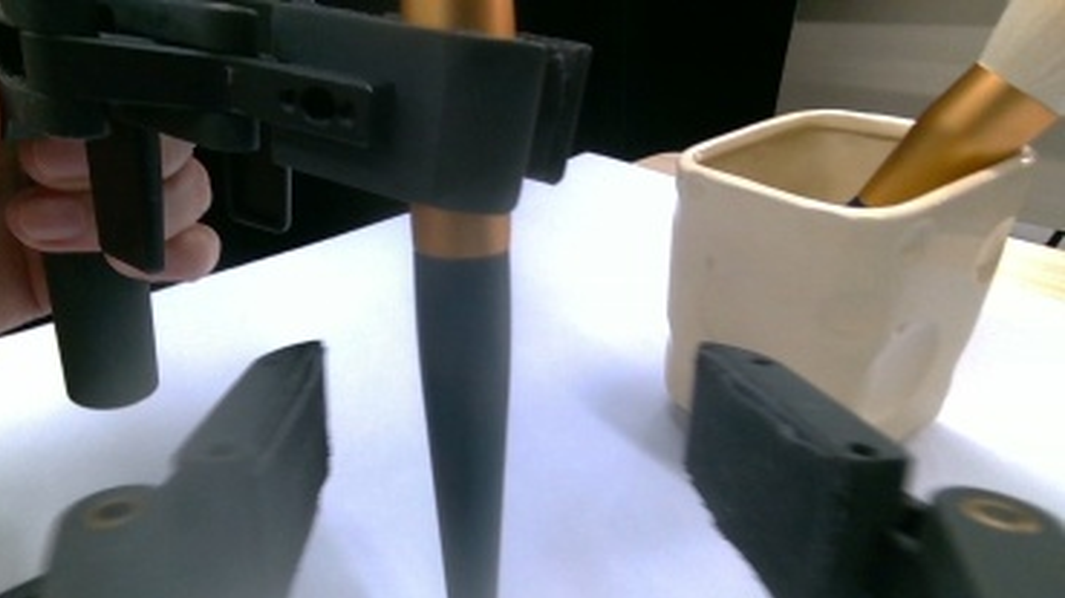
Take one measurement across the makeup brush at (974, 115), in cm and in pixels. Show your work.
Real span ≈ 2.6 cm
Endpoints: (946, 92), (1018, 150)
Span in the image = √((1018 − 946)² + (150 − 92)²) = 92 px
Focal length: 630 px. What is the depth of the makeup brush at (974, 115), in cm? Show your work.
Distance = focal length × real span ÷ span in the image = 630 × 2.6 ÷ 92 = 17.8 cm
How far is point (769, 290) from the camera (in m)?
0.194
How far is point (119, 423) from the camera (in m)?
0.325
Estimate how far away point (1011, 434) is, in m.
0.233
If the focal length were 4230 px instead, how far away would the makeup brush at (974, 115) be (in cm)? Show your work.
Distance = focal length × real span ÷ span in the image = 4230 × 2.6 ÷ 92 = 119.5 cm
